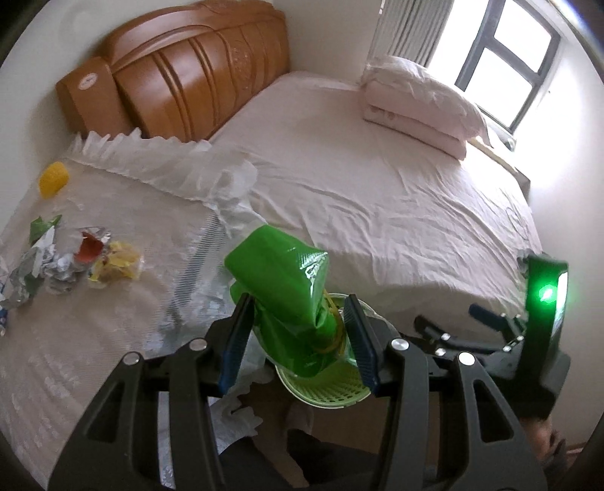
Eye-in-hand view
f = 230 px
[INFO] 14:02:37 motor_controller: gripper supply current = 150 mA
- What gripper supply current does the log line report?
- The log line reports a gripper supply current of 150 mA.
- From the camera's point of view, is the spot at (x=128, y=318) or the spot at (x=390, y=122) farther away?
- The spot at (x=390, y=122)
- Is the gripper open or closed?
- The gripper is open, with its two fingers apart.
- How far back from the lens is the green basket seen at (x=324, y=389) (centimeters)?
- 57.6 cm
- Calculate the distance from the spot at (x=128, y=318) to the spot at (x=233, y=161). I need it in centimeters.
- 24.0 cm
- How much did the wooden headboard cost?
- Cannot be determined from the photo
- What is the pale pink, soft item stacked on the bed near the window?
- A pillow on folded bedding
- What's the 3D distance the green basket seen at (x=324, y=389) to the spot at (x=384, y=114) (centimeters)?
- 119.7 cm
